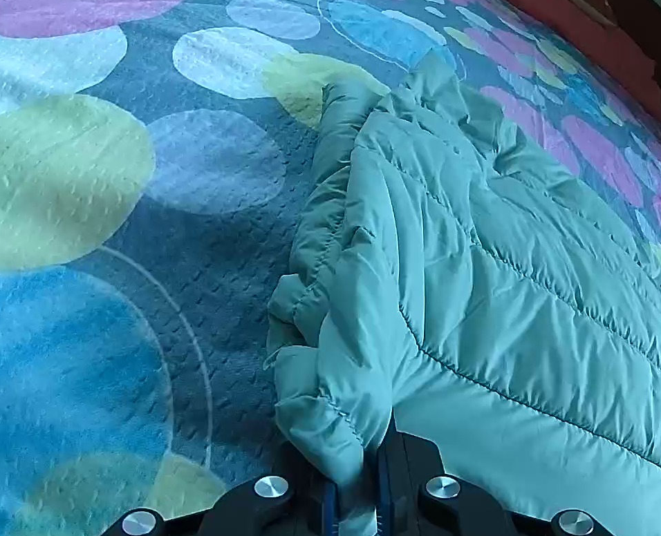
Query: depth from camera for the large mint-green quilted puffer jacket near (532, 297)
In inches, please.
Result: 6.1
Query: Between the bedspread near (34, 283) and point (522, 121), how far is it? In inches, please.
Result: 16.8
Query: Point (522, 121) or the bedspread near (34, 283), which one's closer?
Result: bedspread near (34, 283)
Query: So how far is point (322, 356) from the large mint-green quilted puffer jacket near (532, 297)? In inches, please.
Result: 3.9
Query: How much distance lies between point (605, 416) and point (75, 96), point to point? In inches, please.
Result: 11.3
